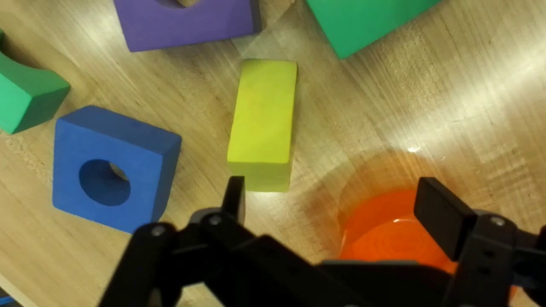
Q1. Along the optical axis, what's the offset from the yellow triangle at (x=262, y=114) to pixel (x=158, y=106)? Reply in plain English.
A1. Estimated 4.2 cm.

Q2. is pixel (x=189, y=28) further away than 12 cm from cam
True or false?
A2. True

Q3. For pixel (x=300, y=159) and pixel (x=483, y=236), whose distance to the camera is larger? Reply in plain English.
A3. That's pixel (x=300, y=159).

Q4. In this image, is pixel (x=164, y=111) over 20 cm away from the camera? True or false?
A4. True

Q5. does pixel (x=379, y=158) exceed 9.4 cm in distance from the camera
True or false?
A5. True

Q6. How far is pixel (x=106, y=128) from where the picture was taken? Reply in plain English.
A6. About 22.0 cm from the camera.

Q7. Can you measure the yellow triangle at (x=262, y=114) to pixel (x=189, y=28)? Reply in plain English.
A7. Roughly 6.5 cm.

